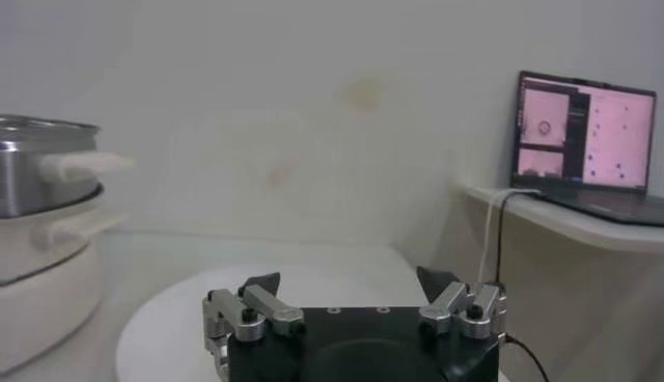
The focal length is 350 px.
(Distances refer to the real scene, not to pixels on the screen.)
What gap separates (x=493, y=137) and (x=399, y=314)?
700 millimetres

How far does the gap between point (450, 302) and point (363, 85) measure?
0.602 metres

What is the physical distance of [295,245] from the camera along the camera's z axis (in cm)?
71.2

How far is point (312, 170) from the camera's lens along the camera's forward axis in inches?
28.04

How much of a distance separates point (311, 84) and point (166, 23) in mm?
285

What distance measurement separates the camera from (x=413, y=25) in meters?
0.694

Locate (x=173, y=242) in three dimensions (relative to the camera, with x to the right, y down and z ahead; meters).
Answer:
(-0.309, 0.090, 0.653)

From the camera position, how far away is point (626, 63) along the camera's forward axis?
777 mm

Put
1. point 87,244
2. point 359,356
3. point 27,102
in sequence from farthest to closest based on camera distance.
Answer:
1. point 27,102
2. point 87,244
3. point 359,356

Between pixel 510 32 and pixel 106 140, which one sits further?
pixel 510 32

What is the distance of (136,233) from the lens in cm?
68.0

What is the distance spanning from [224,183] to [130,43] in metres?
0.301

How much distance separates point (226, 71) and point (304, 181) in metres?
0.260

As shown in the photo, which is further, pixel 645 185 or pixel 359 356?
pixel 645 185

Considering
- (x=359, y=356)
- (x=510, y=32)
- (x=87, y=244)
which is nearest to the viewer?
(x=359, y=356)

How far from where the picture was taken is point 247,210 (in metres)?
0.706

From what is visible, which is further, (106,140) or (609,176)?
(609,176)

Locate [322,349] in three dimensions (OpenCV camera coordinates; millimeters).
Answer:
(-5, 61, 136)

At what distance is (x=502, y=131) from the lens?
759 millimetres

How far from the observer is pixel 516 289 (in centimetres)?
82.1

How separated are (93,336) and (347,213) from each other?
48.0 centimetres

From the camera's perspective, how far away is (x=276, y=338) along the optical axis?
145 millimetres

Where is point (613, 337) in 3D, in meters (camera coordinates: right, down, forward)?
(0.720, 0.369, 0.884)
